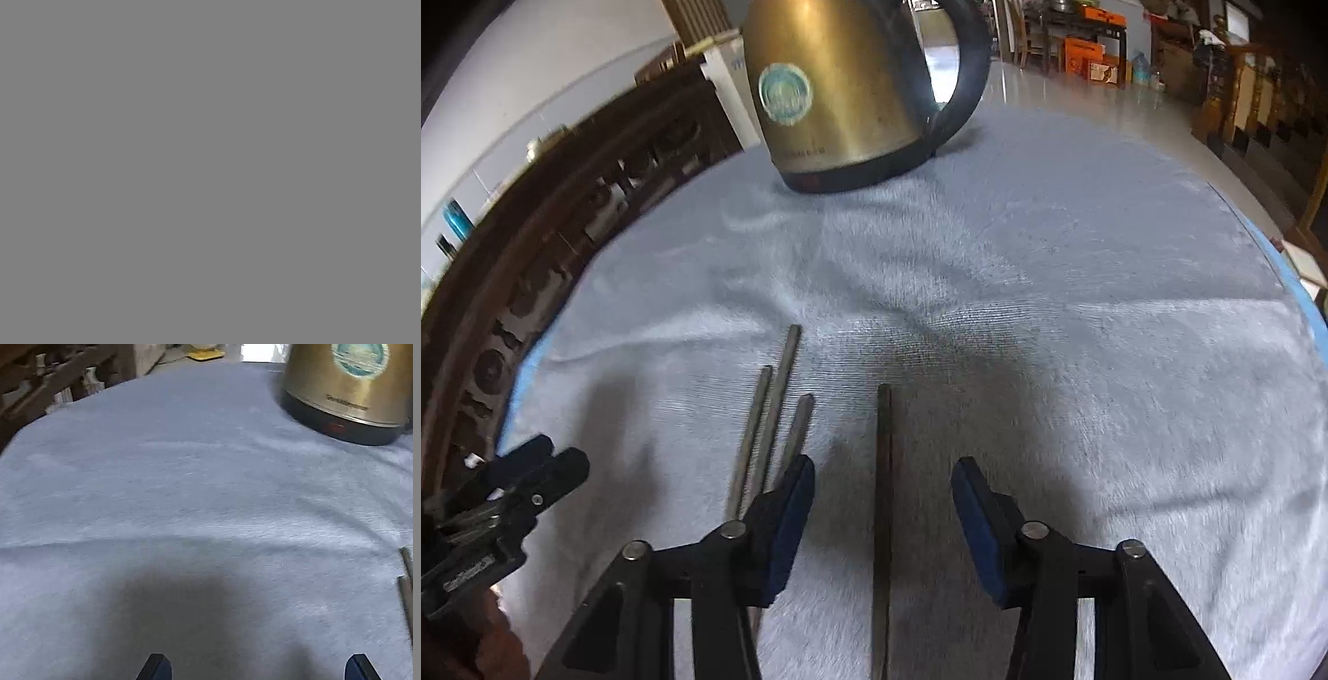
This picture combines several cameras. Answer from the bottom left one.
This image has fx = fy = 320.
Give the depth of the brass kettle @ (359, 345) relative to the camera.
25 cm
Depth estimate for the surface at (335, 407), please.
30 cm
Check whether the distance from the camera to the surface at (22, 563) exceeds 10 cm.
yes
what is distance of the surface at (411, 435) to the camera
35 cm
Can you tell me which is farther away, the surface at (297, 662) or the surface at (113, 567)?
the surface at (113, 567)
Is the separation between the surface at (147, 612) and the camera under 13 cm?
no
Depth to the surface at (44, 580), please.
20 cm
